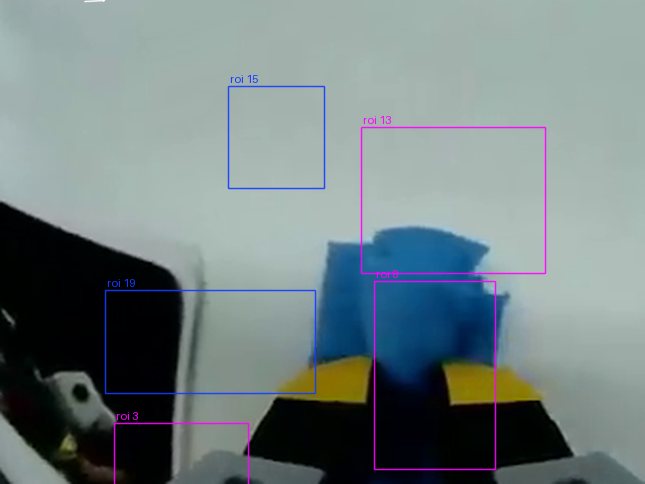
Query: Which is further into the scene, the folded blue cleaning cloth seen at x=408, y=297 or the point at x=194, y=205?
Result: point at x=194, y=205
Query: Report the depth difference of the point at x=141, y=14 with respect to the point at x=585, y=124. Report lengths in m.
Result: 0.091
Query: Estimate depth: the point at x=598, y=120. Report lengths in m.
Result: 0.132
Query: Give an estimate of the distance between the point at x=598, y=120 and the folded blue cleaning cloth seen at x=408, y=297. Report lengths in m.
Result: 0.113
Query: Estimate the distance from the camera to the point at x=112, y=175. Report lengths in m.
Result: 0.203
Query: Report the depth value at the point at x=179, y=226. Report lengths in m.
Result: 0.183
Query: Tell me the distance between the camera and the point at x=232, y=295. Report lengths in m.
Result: 0.170
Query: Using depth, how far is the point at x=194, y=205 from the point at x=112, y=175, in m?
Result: 0.066
